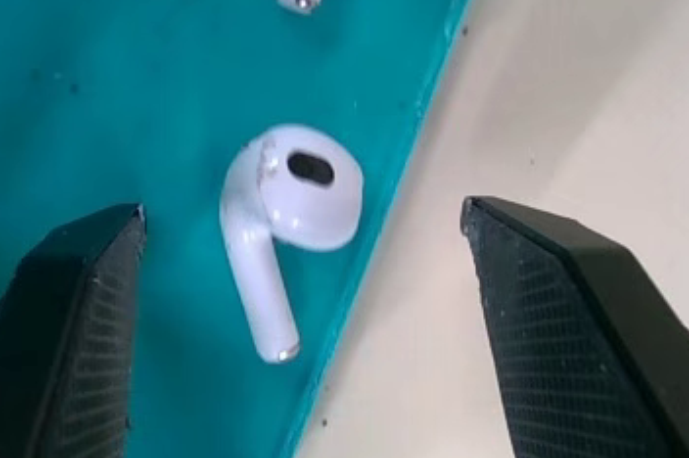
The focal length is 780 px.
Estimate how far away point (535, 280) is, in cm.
8.3
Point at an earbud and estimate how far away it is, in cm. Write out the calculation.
Location: (292, 183)
Endpoints: (243, 303), (324, 133)
Span in pixels = √((324 − 243)² + (303 − 133)²) = 188 px
Real span ≈ 2.8 cm
Depth = focal length × real span / span in pixels = 780 × 2.8 / 188 = 11.6 cm
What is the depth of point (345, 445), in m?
0.130
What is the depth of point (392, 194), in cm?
11.9
